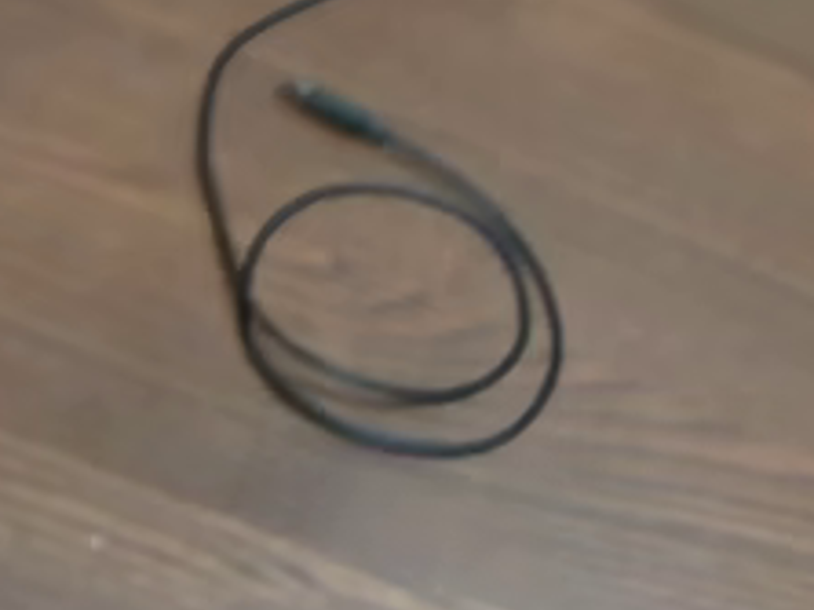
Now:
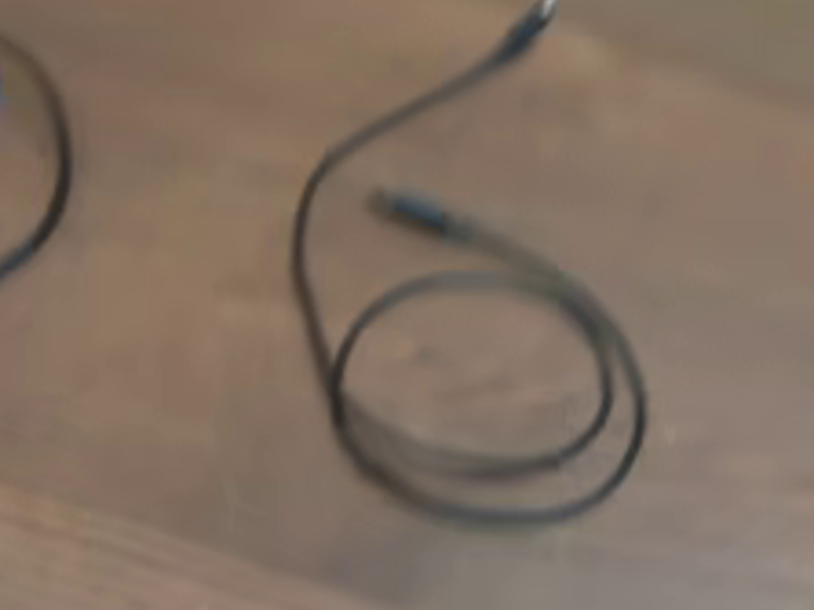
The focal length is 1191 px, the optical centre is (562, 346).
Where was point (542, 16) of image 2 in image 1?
out of view
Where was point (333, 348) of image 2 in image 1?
[241, 253]
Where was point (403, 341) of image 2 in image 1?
[315, 250]
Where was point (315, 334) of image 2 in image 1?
[221, 235]
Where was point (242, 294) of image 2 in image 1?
[139, 183]
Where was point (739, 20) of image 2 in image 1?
out of view
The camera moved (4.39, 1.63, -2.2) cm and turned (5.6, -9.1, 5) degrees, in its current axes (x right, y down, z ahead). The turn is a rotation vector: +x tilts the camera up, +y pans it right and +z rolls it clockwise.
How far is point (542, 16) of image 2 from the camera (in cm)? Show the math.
Match in image 1: out of view, so can't triangulate
Depth ≈ 62.4 cm
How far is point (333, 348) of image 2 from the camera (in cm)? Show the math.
Match in image 1: (241, 253)
Lens distortion: small
Without the rotation = (241, 253) rotated by (-5.6, 9.1, -5) degrees = (436, 390)
Parallax in x = 436 − 333 = 103 px
Pixels from centre = 436 − 562 = -126 px
Depth = (focal length × move right − pixels from centre × move ahead) ÷ parallax = (1191 × 4.39 − (-126) × (-2.2)) ÷ 103 = (5228.49 − 277.2) ÷ 103 = 4951.29 ÷ 103 = 48.1 cm
